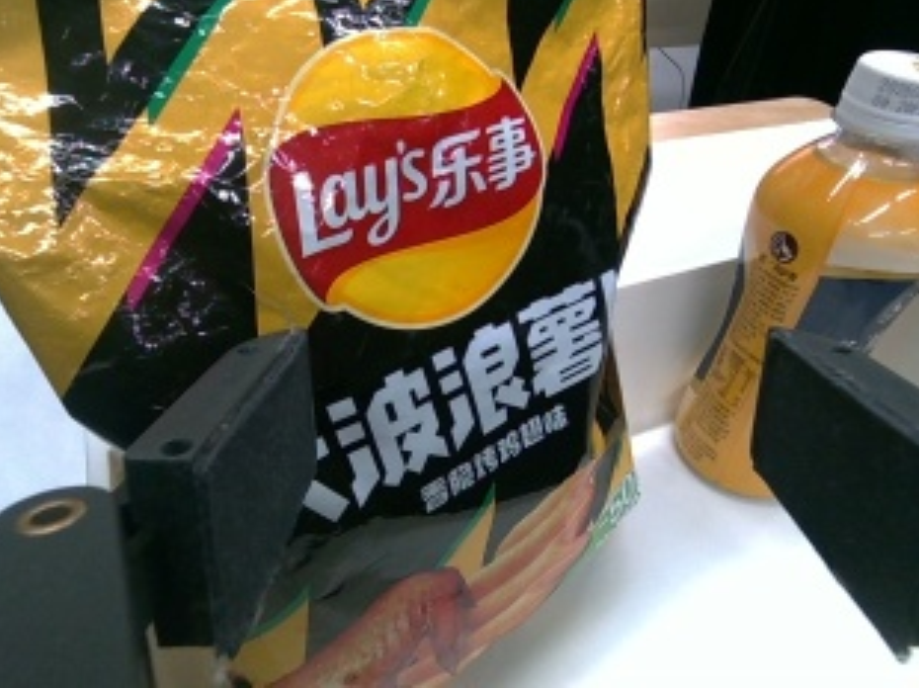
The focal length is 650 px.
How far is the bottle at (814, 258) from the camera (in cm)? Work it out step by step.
Real span ≈ 5.2 cm
Endpoints: (748, 212), (886, 310)
Apparent span = √((886 - 748)² + (310 - 212)²) = 169 px
Depth = focal length × real span / apparent span = 650 × 5.2 / 169 = 20.0 cm
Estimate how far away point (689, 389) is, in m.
0.275
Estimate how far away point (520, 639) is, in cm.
21.4
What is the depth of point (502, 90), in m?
0.133
